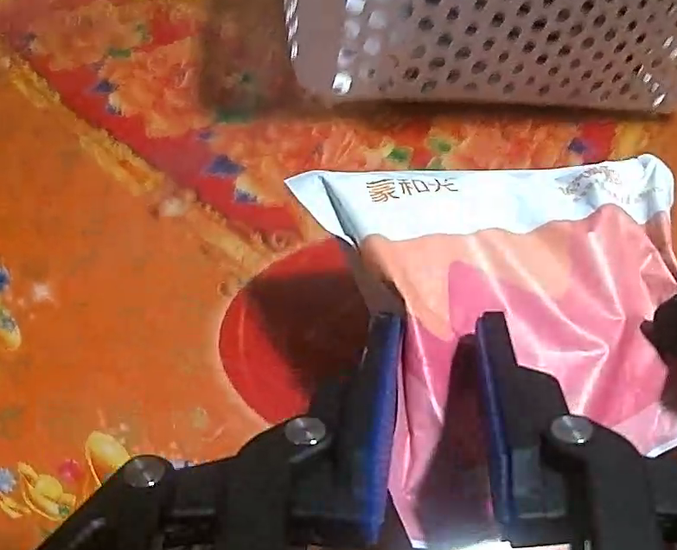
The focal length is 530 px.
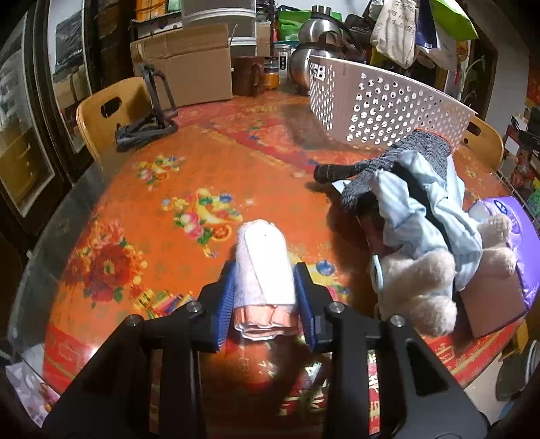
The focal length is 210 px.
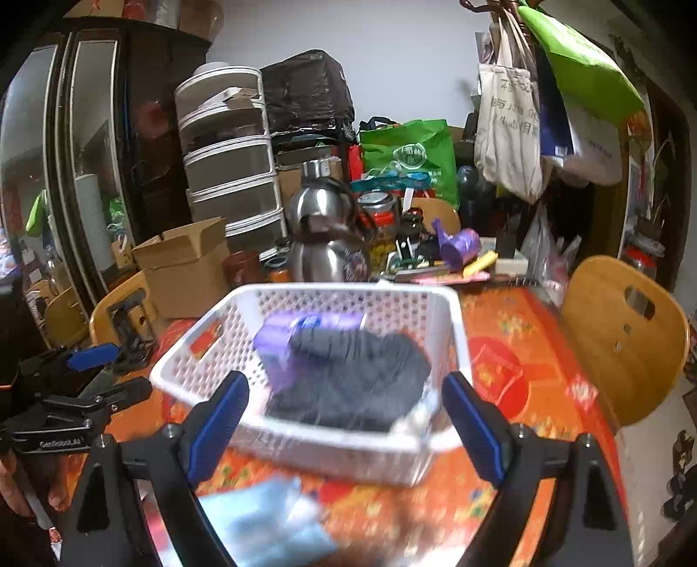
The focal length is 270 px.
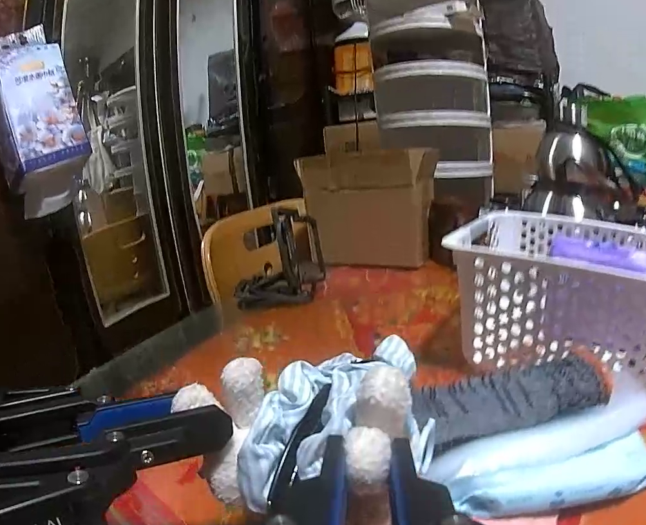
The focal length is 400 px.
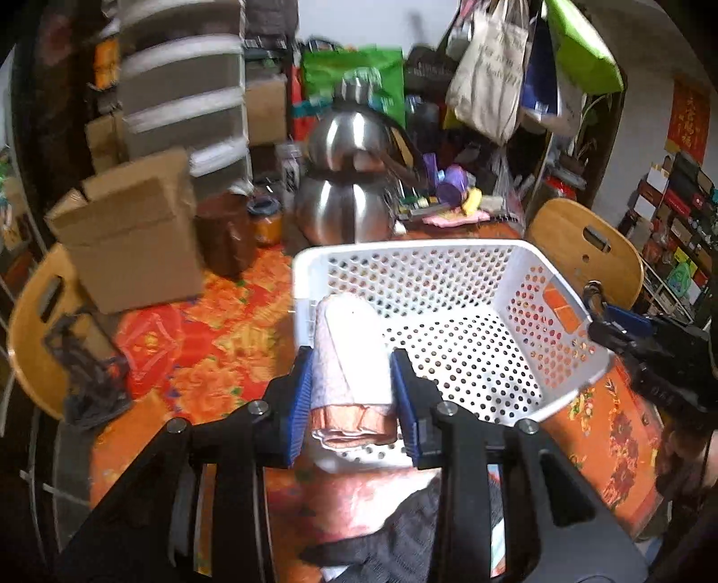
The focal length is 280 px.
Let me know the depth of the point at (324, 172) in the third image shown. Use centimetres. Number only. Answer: 42.7
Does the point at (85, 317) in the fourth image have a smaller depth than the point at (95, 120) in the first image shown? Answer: no
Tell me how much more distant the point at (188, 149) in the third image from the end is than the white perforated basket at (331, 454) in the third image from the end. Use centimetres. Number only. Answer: 35.9
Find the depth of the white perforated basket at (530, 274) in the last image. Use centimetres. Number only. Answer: 31.4
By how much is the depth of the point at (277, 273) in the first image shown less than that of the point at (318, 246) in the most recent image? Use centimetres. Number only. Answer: 21.3
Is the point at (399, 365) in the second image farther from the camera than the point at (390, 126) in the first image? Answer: no
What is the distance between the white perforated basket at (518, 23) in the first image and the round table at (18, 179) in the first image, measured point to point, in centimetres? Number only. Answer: 25.6
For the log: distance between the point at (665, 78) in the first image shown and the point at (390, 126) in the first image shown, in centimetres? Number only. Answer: 18.1
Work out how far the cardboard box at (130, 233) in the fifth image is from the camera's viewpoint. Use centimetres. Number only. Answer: 26.9
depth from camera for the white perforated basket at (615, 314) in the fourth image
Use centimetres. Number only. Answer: 23.2
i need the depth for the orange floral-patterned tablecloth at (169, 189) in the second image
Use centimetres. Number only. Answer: 21.2
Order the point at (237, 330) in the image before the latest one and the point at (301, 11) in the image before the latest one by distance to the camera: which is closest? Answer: point at (237, 330) in the image before the latest one
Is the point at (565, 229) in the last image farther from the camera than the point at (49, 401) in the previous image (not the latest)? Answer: yes
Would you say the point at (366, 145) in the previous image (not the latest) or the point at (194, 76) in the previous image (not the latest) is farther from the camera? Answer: point at (194, 76) in the previous image (not the latest)
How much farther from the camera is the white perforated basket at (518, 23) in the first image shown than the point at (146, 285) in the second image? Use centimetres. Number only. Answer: 9.4
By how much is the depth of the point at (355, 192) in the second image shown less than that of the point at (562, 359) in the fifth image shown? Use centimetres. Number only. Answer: 9.2
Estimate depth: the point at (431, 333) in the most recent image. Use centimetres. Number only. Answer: 34.8
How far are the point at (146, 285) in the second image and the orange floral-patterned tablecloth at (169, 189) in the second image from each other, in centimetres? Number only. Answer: 11.4
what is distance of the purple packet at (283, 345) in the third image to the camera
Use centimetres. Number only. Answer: 28.0
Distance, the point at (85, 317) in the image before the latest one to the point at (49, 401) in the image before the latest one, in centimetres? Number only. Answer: 73.2
